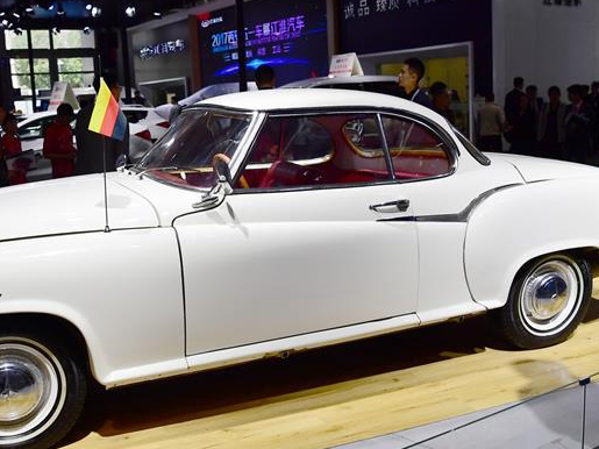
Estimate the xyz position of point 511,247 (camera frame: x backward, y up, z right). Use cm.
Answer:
(-433, -13, 120)

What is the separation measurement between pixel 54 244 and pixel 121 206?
39cm

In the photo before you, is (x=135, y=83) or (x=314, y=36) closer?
(x=314, y=36)

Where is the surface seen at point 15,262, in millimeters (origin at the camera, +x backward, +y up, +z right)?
(-3133, -159, -1194)

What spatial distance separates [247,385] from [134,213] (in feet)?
3.96

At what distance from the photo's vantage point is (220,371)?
4.30m

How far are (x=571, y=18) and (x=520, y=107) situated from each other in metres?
4.50

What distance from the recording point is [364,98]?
4230mm

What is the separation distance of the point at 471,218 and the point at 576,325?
1.16 meters

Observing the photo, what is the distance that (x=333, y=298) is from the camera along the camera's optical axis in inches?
150

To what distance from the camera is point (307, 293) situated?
3.74 meters

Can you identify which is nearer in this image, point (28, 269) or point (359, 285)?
point (28, 269)

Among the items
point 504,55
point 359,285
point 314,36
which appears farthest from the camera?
point 314,36

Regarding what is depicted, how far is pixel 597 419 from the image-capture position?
117 inches

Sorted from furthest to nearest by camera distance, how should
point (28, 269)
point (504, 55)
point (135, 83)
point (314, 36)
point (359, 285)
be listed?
point (135, 83), point (314, 36), point (504, 55), point (359, 285), point (28, 269)

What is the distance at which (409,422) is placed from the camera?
142 inches

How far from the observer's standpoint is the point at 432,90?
27.1 feet

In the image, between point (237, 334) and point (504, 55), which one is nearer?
point (237, 334)

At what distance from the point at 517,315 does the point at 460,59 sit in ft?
37.0

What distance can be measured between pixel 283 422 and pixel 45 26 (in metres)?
30.3

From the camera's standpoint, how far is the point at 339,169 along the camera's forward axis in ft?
14.3

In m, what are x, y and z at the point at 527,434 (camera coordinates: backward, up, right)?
(-2.83, -0.78, 0.84)

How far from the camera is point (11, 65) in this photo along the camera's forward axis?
101 ft
